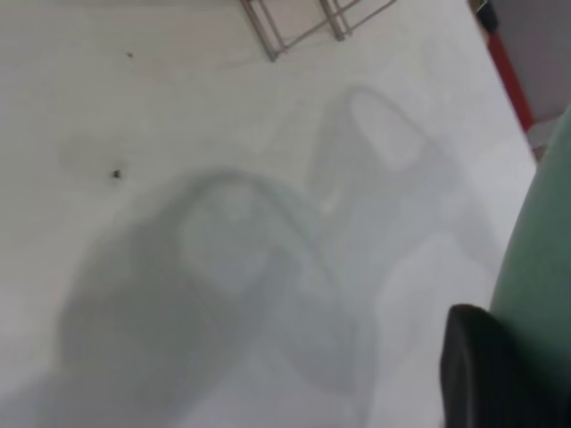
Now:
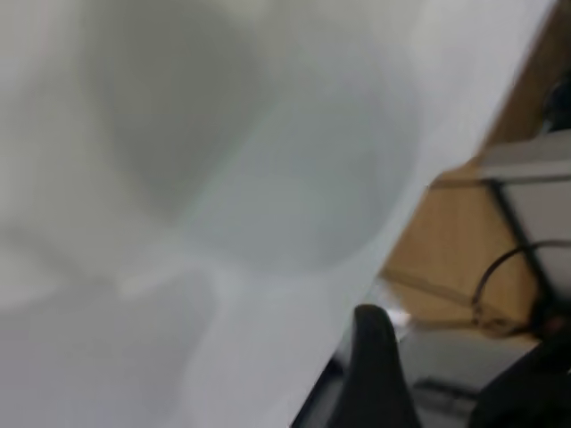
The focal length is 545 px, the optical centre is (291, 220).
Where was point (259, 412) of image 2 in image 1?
out of view
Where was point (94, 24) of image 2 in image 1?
[70, 328]
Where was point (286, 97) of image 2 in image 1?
[247, 380]
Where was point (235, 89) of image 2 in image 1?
[197, 376]
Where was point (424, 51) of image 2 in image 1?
[383, 325]
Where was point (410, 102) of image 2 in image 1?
[371, 375]
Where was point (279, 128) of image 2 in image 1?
[237, 412]
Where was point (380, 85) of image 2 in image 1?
[341, 360]
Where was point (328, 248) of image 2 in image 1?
out of view
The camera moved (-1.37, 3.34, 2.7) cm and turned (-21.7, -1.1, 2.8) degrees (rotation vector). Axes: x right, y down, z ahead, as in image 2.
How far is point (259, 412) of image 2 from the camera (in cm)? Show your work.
Same point in image 1: out of view, so can't triangulate
Depth ≈ 25.5 cm
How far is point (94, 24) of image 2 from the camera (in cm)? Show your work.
Same point in image 1: (70, 328)
Lens distortion: small
Without the rotation = (70, 328) rotated by (21.7, 1.1, -2.8) degrees = (84, 130)
Shift in y = 130 - 24 = 106 px
Pixels from centre = 130 - 220 = -90 px
Depth = (focal length * move down - pixels from centre * move ahead) / shift = (545 * 3.34 - (-90) * 2.7) / 106 = (1820.3 - (-243)) / 106 = 2063.3 / 106 = 19.5 cm
